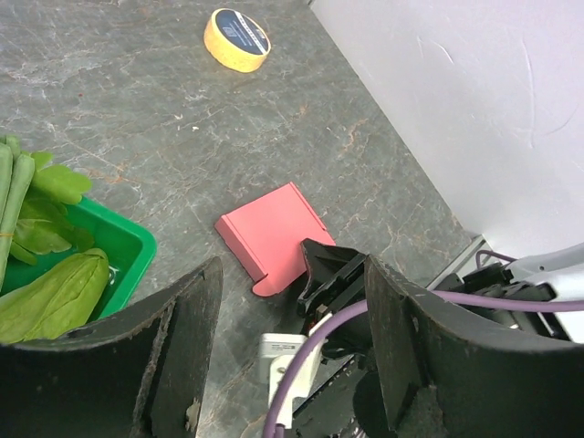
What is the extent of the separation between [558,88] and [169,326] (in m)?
0.78

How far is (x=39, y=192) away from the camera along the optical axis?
26.9 centimetres

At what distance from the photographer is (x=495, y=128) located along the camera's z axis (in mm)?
712

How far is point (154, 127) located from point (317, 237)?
0.24 metres

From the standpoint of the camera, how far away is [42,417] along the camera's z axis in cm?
4.7

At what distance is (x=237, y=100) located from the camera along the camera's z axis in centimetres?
54.5

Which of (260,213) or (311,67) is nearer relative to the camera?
(260,213)

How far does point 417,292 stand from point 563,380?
5.7 cm

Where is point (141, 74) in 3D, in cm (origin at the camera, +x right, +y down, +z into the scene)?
(-20.2, -18.9, 46.0)

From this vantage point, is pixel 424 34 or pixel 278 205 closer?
pixel 278 205

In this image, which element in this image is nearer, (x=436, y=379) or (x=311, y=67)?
(x=436, y=379)

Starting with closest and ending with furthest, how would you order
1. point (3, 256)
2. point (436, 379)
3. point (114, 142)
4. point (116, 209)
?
1. point (436, 379)
2. point (3, 256)
3. point (116, 209)
4. point (114, 142)

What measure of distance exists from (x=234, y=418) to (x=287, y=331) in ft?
0.34

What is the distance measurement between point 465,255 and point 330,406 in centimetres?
46.7

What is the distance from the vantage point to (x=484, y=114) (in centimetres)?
71.9

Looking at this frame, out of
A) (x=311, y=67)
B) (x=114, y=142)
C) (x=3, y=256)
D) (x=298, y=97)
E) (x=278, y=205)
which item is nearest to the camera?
(x=3, y=256)

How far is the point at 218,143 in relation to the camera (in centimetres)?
47.8

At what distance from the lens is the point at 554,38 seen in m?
0.62

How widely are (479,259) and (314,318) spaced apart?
536 millimetres

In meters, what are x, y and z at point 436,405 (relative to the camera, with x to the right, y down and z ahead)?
(0.029, 0.039, 0.075)

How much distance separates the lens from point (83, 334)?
0.228ft

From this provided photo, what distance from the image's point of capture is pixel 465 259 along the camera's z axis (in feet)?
2.32

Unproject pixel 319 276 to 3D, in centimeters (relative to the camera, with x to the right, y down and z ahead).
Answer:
(2.2, 5.8, 36.4)
